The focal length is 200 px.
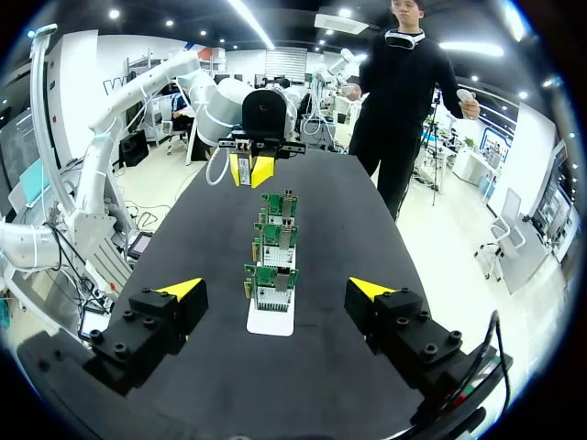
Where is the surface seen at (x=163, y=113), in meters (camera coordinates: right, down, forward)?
(-2.241, -1.903, 2.789)

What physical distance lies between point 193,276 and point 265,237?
197 millimetres

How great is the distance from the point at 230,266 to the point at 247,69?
21.191ft

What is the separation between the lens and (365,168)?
3.486ft

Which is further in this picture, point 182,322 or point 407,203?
point 407,203

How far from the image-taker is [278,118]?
264 mm

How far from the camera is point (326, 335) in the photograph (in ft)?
0.922

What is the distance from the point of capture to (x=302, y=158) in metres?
0.811

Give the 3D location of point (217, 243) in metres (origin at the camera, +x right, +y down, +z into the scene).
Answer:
(-0.152, 0.069, 0.434)

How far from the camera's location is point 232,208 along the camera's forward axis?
21.05 inches

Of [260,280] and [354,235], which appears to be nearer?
[260,280]

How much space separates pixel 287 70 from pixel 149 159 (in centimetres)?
477.1

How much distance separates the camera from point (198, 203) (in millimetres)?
543

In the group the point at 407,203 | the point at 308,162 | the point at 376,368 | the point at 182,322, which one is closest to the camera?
the point at 182,322

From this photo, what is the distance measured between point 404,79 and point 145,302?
3.502ft

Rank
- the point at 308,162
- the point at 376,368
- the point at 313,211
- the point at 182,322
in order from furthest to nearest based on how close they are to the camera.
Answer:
the point at 308,162 > the point at 313,211 > the point at 376,368 > the point at 182,322

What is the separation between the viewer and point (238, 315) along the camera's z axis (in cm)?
30.6

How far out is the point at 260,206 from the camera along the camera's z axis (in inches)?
21.52

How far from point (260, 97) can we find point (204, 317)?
37.7cm

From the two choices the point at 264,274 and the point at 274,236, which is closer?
the point at 264,274

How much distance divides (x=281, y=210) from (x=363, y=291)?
272 millimetres

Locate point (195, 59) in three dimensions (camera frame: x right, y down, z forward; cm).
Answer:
(-30.7, -54.9, 46.9)

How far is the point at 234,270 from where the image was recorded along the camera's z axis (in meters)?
0.381
